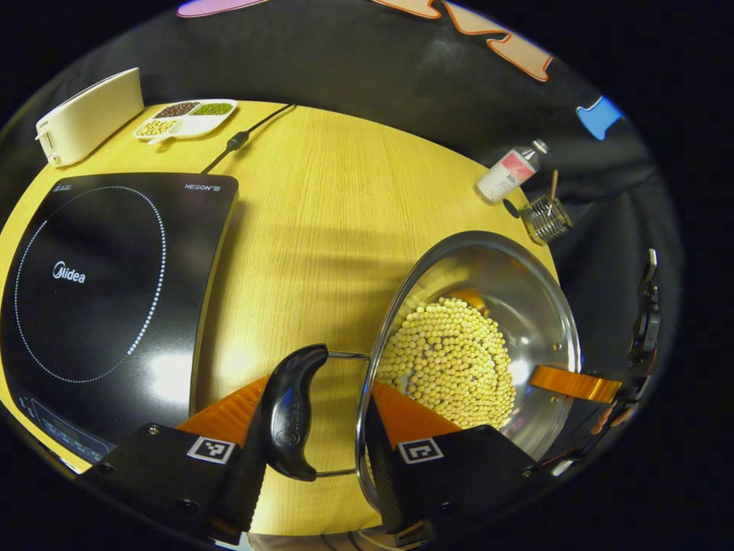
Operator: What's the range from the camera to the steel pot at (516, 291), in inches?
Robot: About 7.9 inches.
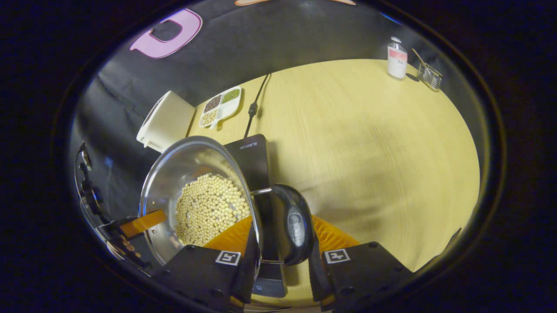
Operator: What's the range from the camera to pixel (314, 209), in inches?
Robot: About 8.1 inches.
